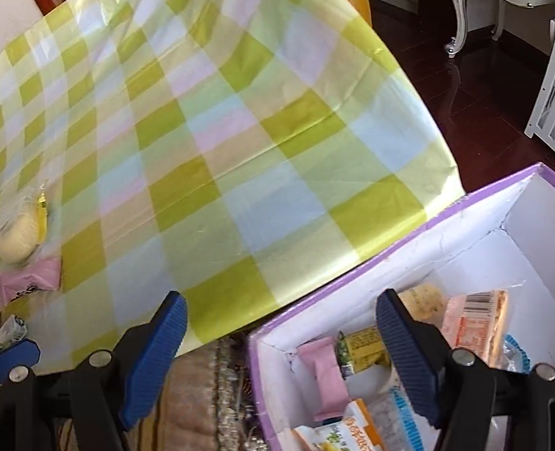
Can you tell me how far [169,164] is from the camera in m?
0.266

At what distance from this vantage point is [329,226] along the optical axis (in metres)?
0.199

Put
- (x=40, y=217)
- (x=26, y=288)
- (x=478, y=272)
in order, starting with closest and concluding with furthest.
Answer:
1. (x=26, y=288)
2. (x=40, y=217)
3. (x=478, y=272)

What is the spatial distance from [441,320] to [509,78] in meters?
1.423

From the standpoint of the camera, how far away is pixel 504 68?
3.509ft

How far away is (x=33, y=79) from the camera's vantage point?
41.8cm

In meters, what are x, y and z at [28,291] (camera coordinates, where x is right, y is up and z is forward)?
(-0.240, -0.065, 0.226)

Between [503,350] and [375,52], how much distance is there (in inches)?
10.77

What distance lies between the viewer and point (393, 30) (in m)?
1.379

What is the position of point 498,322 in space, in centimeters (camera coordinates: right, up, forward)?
(17.3, -7.7, 19.2)

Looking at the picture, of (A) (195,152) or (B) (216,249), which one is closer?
(B) (216,249)

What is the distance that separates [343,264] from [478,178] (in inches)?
35.81

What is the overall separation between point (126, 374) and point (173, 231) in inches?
6.57

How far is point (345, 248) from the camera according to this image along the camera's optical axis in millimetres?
190

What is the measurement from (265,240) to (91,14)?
57.7 cm

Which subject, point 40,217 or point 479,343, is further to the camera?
point 40,217

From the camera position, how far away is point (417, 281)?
29.2 cm

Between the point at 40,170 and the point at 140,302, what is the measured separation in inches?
11.93

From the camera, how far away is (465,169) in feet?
2.867

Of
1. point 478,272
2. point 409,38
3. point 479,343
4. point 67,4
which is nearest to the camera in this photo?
point 479,343

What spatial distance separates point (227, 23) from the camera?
0.301m

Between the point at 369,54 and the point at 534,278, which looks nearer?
the point at 369,54

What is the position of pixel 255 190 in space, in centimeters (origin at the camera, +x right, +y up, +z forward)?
(-1.6, 2.6, 22.7)
